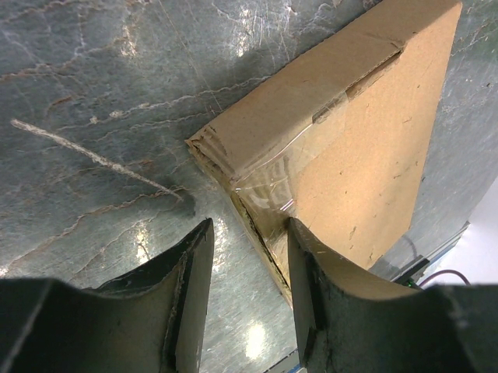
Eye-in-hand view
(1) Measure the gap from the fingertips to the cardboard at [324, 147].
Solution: around 2.1 inches
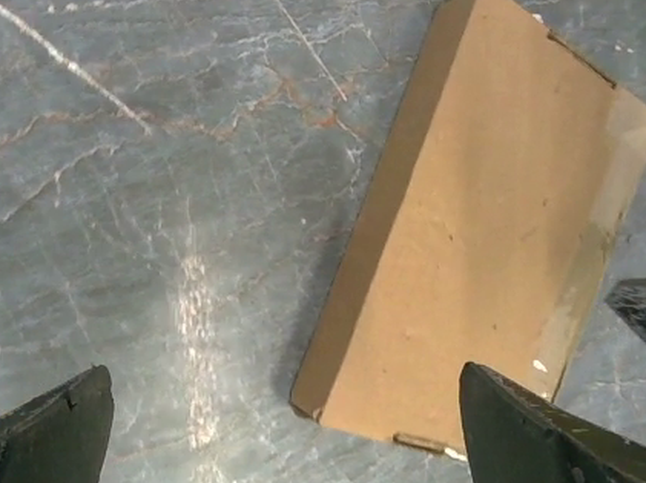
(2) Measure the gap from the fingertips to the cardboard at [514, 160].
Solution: around 7.1 inches
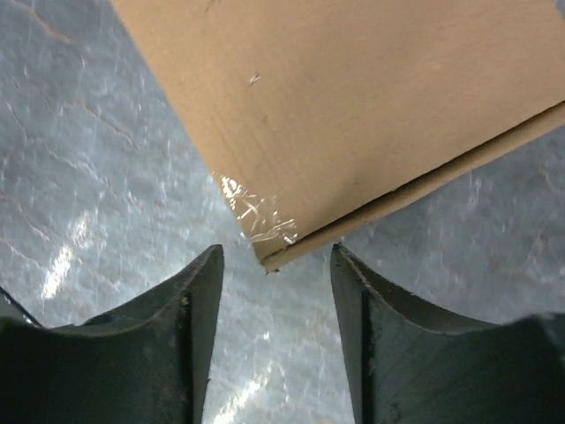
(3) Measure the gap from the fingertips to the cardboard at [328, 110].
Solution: around 2.5 inches
